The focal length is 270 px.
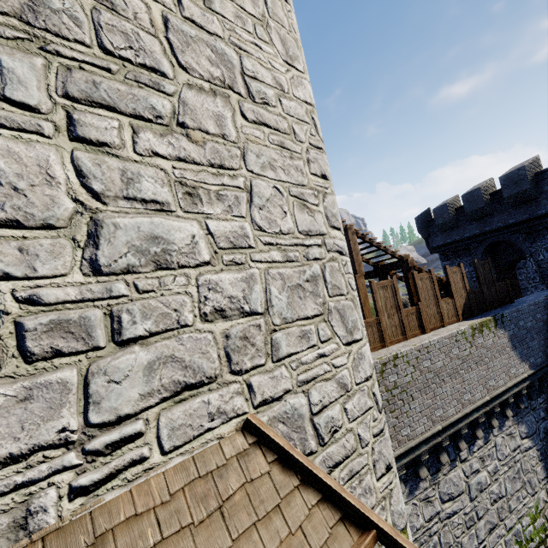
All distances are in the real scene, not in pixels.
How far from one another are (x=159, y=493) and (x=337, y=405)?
8.24 ft

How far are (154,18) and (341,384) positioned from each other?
210 inches

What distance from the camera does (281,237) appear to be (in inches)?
153

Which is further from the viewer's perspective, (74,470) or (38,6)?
(38,6)

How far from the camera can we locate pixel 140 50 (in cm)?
306

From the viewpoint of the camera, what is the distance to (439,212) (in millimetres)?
19734

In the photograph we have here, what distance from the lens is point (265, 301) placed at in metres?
3.48

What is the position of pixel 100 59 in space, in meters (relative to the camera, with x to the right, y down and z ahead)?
(-1.74, -2.16, 2.75)

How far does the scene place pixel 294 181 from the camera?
170 inches

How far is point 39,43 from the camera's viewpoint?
2438mm

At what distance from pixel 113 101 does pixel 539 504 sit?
57.7 feet

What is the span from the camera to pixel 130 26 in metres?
3.04

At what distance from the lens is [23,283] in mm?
2055

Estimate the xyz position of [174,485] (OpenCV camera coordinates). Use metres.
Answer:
(-0.85, 1.81, 2.35)

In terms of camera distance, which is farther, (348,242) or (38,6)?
(348,242)

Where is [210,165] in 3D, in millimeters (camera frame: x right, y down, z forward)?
(-780, -1325, 3352)

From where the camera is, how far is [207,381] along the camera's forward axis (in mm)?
2803

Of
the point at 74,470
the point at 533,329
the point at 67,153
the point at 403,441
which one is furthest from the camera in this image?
the point at 533,329

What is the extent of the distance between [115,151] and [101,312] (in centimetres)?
155

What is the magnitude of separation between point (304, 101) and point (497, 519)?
561 inches

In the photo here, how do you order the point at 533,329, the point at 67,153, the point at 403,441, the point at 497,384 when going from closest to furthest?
the point at 67,153 < the point at 403,441 < the point at 497,384 < the point at 533,329

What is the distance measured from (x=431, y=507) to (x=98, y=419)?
1052 centimetres
